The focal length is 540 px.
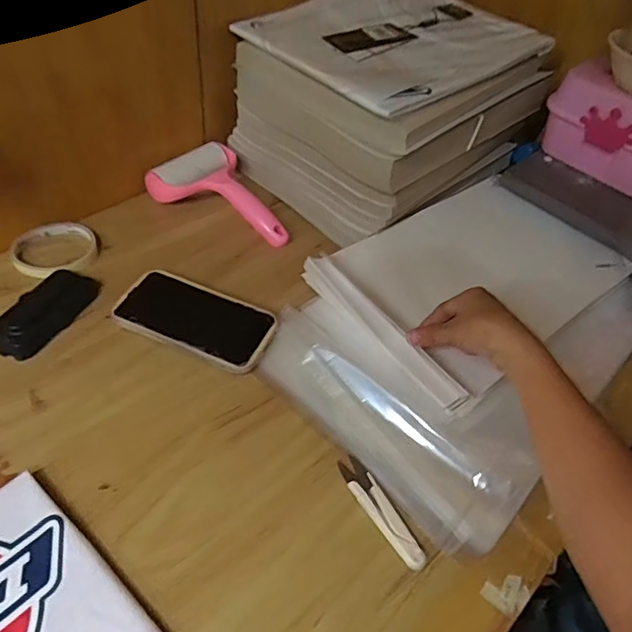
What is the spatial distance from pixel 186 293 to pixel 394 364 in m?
0.232

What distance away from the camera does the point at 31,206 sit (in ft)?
2.004

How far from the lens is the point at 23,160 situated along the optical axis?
578 mm

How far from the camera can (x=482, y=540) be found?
0.440m

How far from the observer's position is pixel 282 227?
0.660 m

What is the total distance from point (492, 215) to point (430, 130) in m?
0.166

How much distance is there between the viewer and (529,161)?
702mm

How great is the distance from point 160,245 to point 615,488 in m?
0.516

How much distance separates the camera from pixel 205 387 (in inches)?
20.09

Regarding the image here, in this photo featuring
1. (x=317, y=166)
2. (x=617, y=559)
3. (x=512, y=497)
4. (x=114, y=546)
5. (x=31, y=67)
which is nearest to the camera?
(x=617, y=559)

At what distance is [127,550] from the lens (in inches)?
16.25

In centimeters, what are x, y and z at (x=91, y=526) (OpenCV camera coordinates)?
(-17.4, 16.3, 42.1)

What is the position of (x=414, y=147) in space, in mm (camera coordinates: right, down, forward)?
(105, -180, 574)

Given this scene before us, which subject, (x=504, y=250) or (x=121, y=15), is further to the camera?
(x=504, y=250)

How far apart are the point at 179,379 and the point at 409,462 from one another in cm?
22.5

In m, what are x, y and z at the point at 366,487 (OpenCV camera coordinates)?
(0.043, 0.144, 0.458)

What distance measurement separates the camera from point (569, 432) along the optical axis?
0.373 metres

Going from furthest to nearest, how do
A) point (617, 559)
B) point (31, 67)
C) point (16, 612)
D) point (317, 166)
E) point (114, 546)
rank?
point (317, 166)
point (31, 67)
point (114, 546)
point (16, 612)
point (617, 559)

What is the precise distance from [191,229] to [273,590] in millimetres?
417

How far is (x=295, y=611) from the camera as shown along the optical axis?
39.4 cm

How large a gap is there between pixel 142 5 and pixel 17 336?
36.7cm

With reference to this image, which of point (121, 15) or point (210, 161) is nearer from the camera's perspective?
point (121, 15)

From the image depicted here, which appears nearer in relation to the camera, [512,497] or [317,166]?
[512,497]
